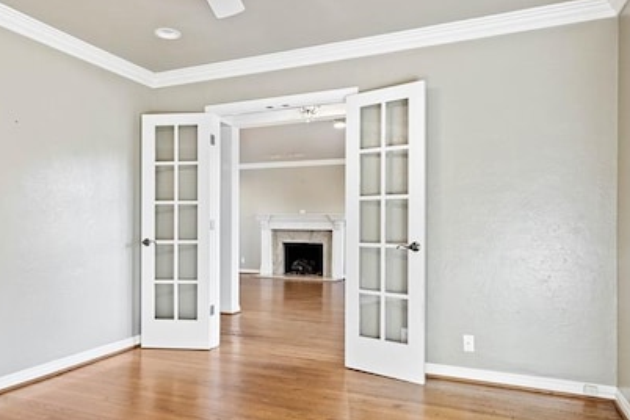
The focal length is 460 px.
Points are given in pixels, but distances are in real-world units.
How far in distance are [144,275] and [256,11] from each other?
244 centimetres

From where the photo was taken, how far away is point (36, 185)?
3.21 metres

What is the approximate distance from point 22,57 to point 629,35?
3.86 meters

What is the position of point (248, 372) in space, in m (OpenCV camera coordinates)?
(-0.52, 1.24, 3.50)

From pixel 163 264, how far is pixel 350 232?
177cm

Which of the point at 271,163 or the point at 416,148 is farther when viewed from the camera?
the point at 271,163

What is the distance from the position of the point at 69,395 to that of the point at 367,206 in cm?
248

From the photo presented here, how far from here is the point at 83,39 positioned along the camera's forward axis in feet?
11.5

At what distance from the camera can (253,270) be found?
399 inches

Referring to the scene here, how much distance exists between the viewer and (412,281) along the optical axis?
3342 millimetres

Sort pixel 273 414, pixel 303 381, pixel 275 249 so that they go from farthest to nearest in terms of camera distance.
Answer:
pixel 275 249, pixel 303 381, pixel 273 414

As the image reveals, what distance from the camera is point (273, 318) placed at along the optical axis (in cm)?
551

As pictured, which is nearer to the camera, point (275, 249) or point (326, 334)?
point (326, 334)

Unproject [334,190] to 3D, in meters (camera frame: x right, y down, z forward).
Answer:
(0.37, -0.39, 9.43)

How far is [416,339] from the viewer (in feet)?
10.9

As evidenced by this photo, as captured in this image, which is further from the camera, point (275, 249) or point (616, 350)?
point (275, 249)

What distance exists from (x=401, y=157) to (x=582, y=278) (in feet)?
4.65

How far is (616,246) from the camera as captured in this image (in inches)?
119

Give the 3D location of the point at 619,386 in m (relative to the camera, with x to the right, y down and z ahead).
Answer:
(1.84, 1.07, 2.94)

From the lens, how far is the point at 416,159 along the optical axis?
336cm

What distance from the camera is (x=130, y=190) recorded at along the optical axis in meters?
4.14

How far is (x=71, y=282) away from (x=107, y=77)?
1.75 meters

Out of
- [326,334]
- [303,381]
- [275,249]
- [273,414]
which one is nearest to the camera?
[273,414]
